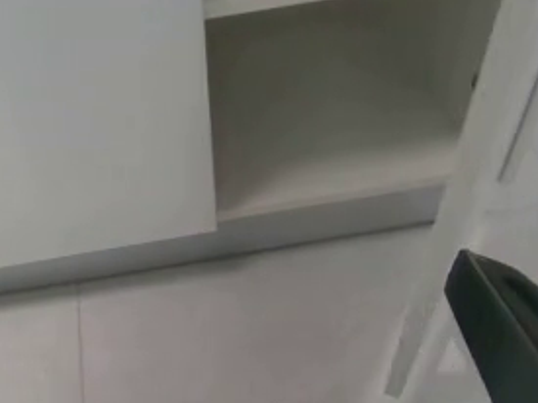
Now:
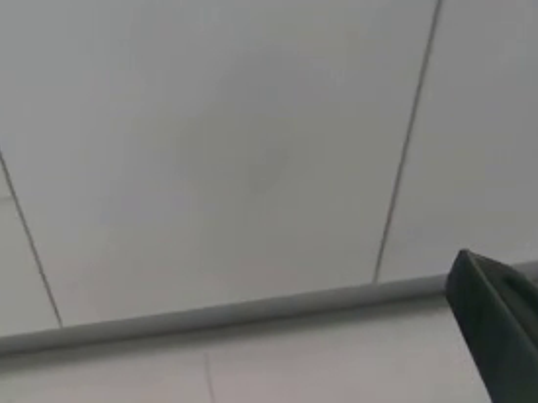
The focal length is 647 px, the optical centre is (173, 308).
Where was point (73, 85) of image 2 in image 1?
out of view
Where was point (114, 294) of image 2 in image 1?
out of view
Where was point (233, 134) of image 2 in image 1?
[46, 88]
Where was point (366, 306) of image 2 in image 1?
[232, 259]
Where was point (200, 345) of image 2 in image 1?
[74, 297]
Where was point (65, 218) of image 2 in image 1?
out of view
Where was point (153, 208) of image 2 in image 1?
out of view
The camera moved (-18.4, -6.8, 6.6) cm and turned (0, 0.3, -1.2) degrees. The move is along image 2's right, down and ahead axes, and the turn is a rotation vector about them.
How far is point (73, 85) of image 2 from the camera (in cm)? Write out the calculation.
Same point in image 1: out of view, so can't triangulate
Depth ≈ 53.0 cm
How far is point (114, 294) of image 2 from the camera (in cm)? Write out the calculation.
Same point in image 1: out of view, so can't triangulate
Depth ≈ 74.0 cm
